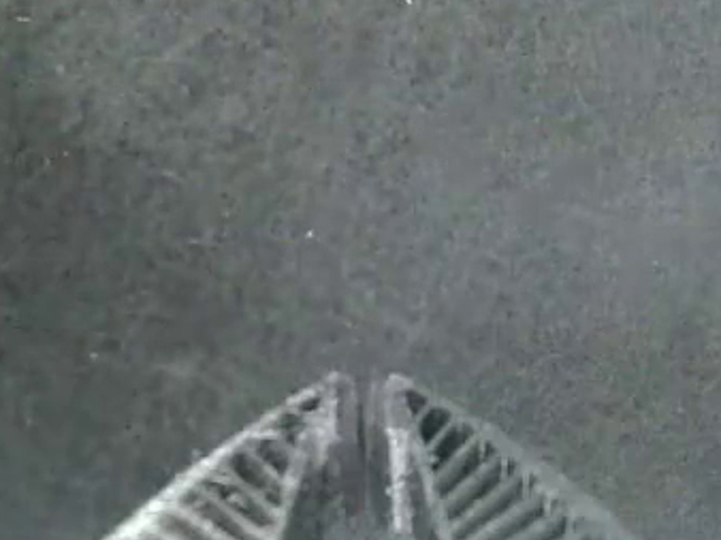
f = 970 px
Question: Let me know the depth of pixel (261, 77). A rough figure will do.
Answer: 0.16 m

Question: What's the depth of pixel (523, 124) in this frame? A rough figure will do.
Answer: 0.16 m

Question: What is the distance between the camera and pixel (527, 496)? A rough figure will do.
Answer: 0.11 m

Question: Is pixel (47, 453) at less than 0.37 m from the camera?
Answer: Yes

Question: Where along the depth axis is pixel (574, 532), counting from the camera? A rough figure will do.
Answer: 0.10 m

Question: From this vantage point, how far off is pixel (65, 308)? A rough figure will do.
Answer: 0.15 m

Question: How far does pixel (662, 344) lie from the point of view of this shot? A rough figure will do.
Answer: 0.17 m

